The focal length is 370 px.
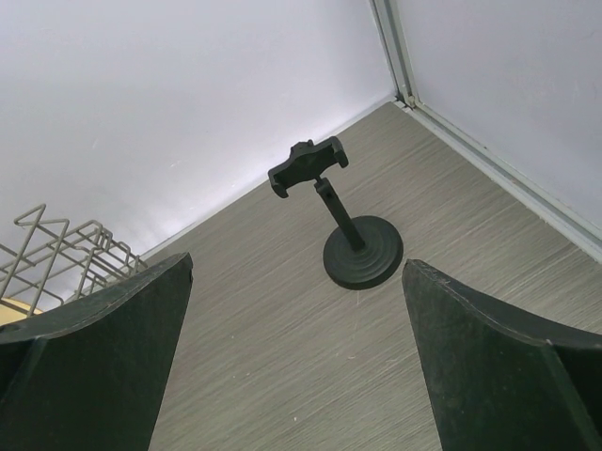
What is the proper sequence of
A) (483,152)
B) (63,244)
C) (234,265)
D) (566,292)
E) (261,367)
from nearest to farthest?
(566,292)
(261,367)
(483,152)
(234,265)
(63,244)

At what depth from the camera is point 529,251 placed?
1.372ft

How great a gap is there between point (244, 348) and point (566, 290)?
15.35 inches

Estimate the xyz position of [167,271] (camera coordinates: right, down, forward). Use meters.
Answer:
(-0.046, 0.016, 0.127)

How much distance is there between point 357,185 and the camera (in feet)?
1.941

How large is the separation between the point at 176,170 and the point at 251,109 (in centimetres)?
17.5

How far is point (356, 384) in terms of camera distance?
41.4 cm

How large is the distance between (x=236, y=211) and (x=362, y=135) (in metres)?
0.267

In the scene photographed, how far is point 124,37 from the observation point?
512mm

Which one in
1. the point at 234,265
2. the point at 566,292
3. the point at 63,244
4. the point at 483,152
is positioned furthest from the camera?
the point at 63,244

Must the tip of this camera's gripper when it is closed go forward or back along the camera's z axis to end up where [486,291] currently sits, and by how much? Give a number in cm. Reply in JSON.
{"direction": "forward", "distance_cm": 26.3}

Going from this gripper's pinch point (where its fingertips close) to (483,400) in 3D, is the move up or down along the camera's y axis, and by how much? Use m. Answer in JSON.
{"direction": "down", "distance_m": 0.022}

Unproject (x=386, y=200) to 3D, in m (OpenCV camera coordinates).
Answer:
(0.125, -0.036, 0.549)

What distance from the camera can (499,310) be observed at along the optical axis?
0.090m

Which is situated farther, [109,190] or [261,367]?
[109,190]

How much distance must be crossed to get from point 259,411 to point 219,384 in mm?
74

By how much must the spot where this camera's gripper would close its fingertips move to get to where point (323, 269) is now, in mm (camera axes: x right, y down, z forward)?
(32, 45, 377)

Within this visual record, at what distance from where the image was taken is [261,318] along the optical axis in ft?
1.714

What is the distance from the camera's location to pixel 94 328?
82 millimetres

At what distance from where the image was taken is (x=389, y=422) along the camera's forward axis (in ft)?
1.243

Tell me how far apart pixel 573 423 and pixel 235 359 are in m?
0.485

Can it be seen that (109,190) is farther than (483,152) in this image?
Yes

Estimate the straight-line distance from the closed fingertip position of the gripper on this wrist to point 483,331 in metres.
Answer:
0.079

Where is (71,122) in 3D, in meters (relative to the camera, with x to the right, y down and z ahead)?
(-0.353, -0.157, 0.557)

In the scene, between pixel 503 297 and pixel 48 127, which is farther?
pixel 48 127

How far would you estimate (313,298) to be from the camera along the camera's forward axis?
50.4 cm

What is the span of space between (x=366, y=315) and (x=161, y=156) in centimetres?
43.9
